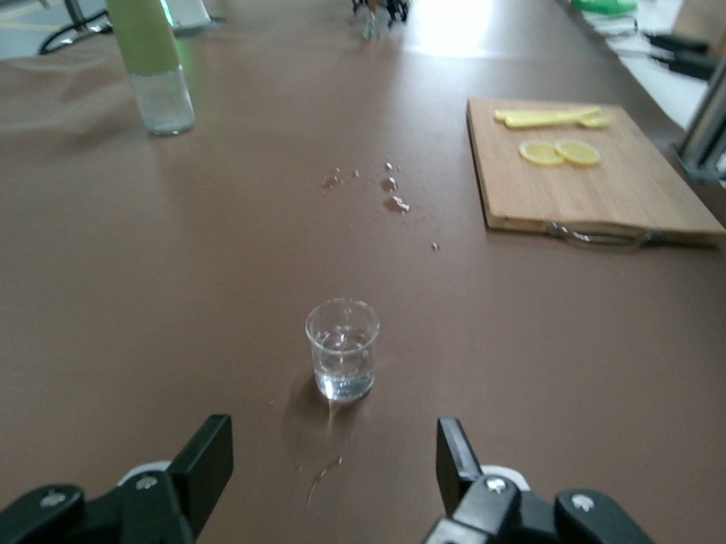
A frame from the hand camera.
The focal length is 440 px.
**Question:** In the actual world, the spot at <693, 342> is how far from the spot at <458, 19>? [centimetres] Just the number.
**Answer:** 107.1

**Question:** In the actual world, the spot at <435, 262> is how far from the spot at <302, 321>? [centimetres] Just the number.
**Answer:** 14.2

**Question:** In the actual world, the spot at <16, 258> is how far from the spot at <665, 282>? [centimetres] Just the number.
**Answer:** 62.2

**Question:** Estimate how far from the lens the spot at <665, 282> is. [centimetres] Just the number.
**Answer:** 40.8

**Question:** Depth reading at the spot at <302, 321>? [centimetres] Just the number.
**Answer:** 36.9

